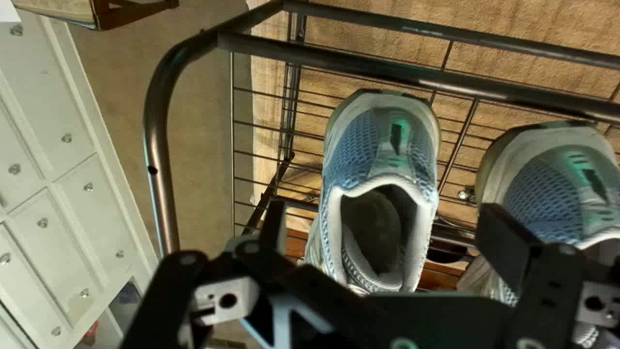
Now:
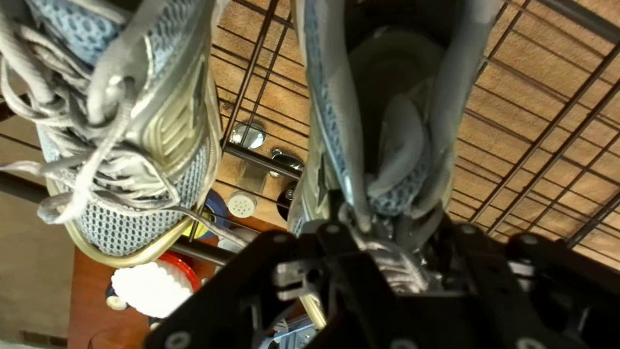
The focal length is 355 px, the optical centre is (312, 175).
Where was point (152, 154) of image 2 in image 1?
hidden
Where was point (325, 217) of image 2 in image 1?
moved
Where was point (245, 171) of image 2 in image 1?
hidden
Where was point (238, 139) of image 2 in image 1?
hidden
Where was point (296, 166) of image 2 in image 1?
hidden
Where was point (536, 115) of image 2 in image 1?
out of view
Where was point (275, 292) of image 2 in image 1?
on the gripper
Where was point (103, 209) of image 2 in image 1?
hidden
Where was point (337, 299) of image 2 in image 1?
on the gripper
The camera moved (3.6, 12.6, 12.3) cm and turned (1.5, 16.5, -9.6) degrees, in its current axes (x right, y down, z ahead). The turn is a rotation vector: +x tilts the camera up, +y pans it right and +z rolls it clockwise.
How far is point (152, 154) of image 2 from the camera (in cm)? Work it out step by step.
In image 1: hidden, so can't triangulate
Depth: about 15.8 cm
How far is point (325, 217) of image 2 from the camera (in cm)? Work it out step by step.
In image 1: it moved, so can't triangulate
Depth: about 15.4 cm
